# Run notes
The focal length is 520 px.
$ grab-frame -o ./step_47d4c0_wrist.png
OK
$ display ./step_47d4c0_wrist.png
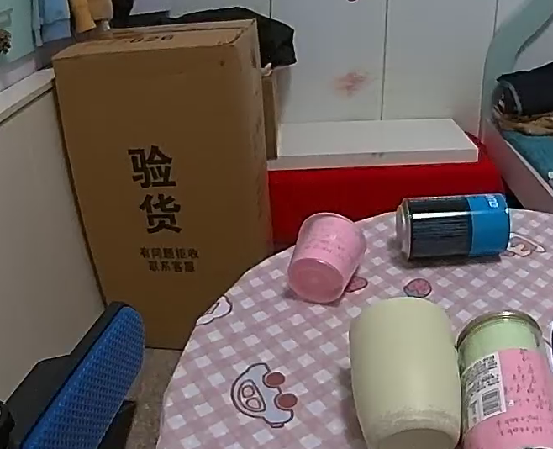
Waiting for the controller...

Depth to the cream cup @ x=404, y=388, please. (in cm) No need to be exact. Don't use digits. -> Thirty-one centimetres.
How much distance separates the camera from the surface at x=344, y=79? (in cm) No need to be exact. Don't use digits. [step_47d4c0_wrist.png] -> One hundred seventy-five centimetres.
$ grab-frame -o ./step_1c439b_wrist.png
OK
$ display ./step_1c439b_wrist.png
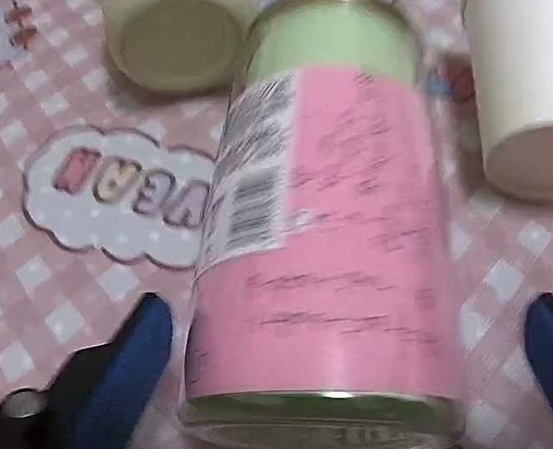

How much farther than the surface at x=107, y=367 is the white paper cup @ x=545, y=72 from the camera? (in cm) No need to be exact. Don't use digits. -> Seven centimetres.
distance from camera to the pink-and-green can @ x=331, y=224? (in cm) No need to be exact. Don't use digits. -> Ten centimetres.
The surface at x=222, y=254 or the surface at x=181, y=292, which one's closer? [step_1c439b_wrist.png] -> The surface at x=222, y=254.
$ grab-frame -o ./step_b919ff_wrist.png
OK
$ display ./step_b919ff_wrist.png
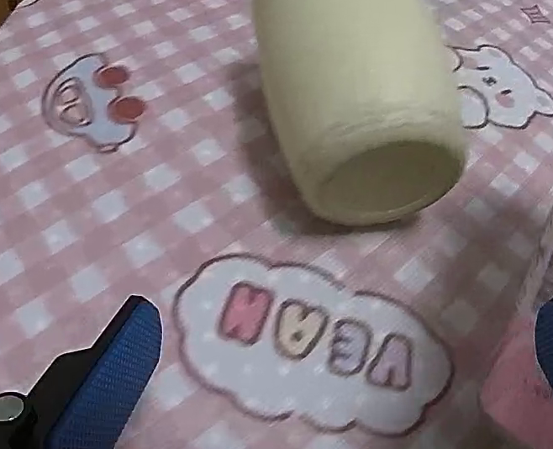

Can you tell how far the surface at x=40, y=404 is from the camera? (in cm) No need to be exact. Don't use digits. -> Eight centimetres.
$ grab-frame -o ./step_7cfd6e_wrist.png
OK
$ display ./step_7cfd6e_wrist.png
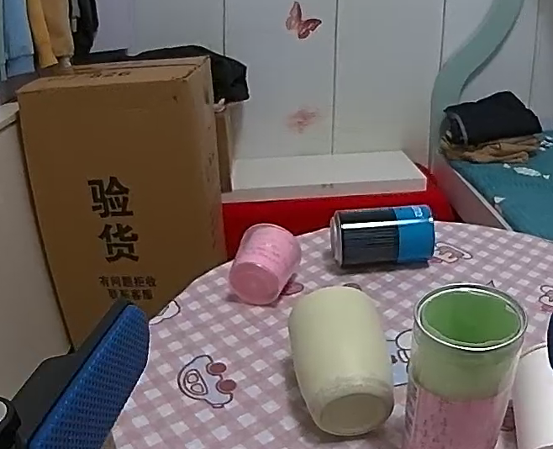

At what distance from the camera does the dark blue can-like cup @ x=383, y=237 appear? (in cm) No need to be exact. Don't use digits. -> Fifty-six centimetres.
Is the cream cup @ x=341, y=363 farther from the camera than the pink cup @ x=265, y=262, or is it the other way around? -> The pink cup.
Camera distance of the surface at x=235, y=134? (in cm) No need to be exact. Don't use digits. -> One hundred eighty-eight centimetres.
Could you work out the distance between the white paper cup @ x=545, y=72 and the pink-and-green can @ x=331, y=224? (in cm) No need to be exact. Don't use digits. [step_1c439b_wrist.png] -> Eleven centimetres.
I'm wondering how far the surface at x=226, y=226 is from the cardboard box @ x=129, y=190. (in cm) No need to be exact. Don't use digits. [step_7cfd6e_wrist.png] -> Forty-six centimetres.
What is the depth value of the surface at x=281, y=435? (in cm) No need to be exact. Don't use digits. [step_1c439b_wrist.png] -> Ten centimetres.
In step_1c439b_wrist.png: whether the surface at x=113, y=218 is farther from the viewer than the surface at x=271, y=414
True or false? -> True.
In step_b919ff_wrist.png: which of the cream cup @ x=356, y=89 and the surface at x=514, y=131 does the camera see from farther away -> The surface at x=514, y=131.
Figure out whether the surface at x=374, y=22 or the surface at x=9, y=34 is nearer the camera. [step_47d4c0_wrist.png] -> The surface at x=9, y=34.
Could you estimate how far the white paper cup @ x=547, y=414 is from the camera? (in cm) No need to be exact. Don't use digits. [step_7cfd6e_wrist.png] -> Thirty centimetres.
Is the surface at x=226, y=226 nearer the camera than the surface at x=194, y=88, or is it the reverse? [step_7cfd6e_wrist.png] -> The surface at x=194, y=88.
